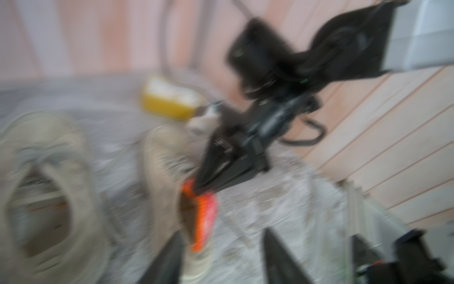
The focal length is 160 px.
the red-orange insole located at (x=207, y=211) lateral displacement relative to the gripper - 19 millimeters left.
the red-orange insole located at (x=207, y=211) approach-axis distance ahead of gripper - 75 millimeters.
